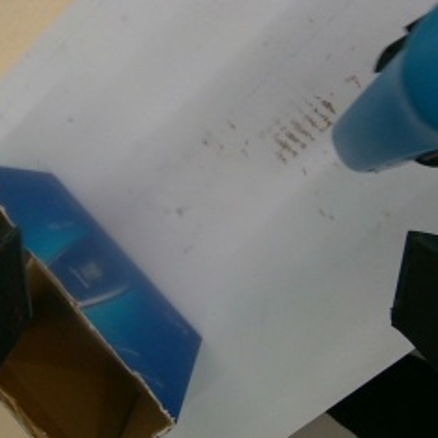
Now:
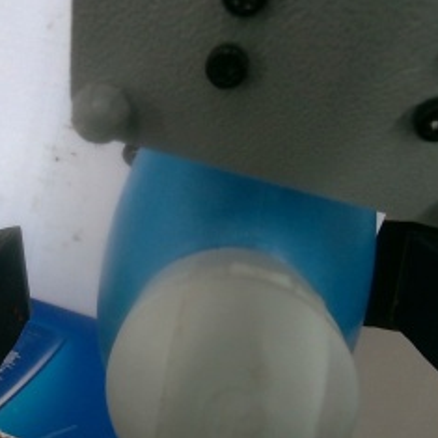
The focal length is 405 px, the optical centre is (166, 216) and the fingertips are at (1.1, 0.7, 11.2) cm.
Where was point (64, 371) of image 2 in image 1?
[129, 312]
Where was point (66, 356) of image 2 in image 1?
[132, 299]
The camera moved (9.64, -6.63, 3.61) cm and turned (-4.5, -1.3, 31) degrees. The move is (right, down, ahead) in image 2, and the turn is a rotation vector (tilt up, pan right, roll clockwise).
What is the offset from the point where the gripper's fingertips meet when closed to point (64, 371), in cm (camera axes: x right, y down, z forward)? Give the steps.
Match in image 1: (129, 312)
Lens distortion: small
Corrected for the turn = (129, 312) rotated by (4.5, 1.3, -31) degrees = (184, 283)
Shift in x = 184 − 64 = 120 px
Pixels from centre = 184 − 166 = 18 px
Depth = (focal length × move right − pixels from centre × move ahead) / shift = (405 × 9.64 − 18 × 3.61) / 120 = (3904.2 − 64.98) / 120 = 3839.22 / 120 = 32.0 cm
Right of the camera ≈ -8.1 cm
Down from the camera ≈ 12.4 cm
From the fingertips = (right, down, depth) − fingertips = (-8.1, 12.4, 32.0) − (1.1, 0.7, 11.2) = (-9.2, 11.7, 20.8) cm
Would closing now pinch that exact spot? no
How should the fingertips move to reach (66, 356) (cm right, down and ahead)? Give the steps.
Match in image 1: (132, 299)
Lens distortion: small
Corrected for the turn = (132, 299) rotated by (4.5, 1.3, -31) degrees = (180, 271)
Shift in x = 180 − 66 = 114 px
Pixels from centre = 180 − 166 = 14 px
Depth = (focal length × move right − pixels from centre × move ahead) / shift = (405 × 9.64 − 14 × 3.61) / 114 = (3904.2 − 50.54) / 114 = 3853.66 / 114 = 33.8 cm
Right of the camera = (x − centre x) × depth / focal length = (66 − 166) × 33.8 / 405 = -8.3 cm
Down from the camera = (y − centre y) × depth / focal length = (356 − 216) × 33.8 / 405 = 11.7 cm
From the fingertips = (right, down, depth) − fingertips = (-8.3, 11.7, 33.8) − (1.1, 0.7, 11.2) = (-9.4, 11.0, 22.6) cm
Would closing now pinch that exact spot? no
